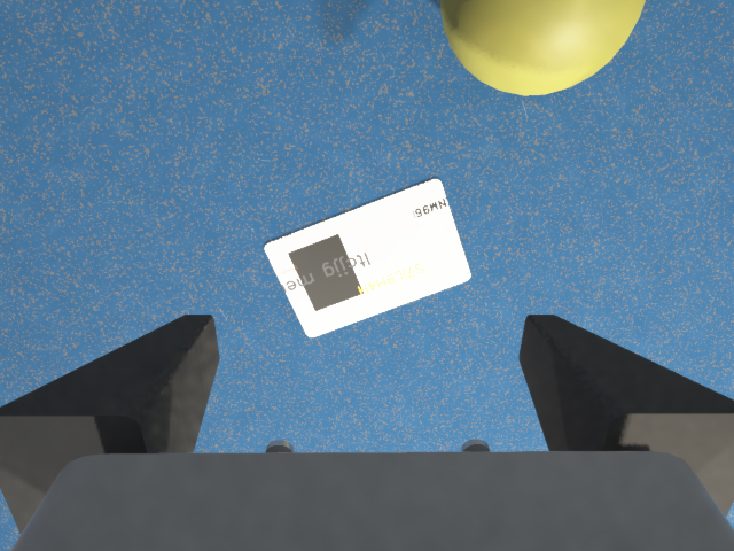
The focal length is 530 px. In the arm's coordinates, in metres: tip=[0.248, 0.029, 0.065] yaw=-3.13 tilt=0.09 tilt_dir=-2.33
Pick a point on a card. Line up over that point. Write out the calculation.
Card: at (371, 258)
Going straight down, the gripper lands at: (351, 221)
Gap right in the image ≈ 0.009 m
Gap up in the image ≈ -0.018 m
Image right, in the arm's axes = (cos(yaw), sin(yaw)) = (cos(-3.13), sin(-3.13)) = (-1.000, -0.012)
Image up, in the arm's axes = (-sin(yaw), cos(yaw)) = (0.012, -1.000)
Move = gap right × image right + gap up × image up = 0.009 × (-1.000, -0.012) + (-0.018) × (0.012, -1.000) = (-0.009, 0.018) m
Goal = tip + move = (0.248, 0.029) + (-0.009, 0.018) = (0.239, 0.047) m
Distance to move = √((-0.009)² + 0.018²) = 0.02012 m
Lined up to begin with (within 0.02 m)? 0.02012 ≥ 0.02, so no
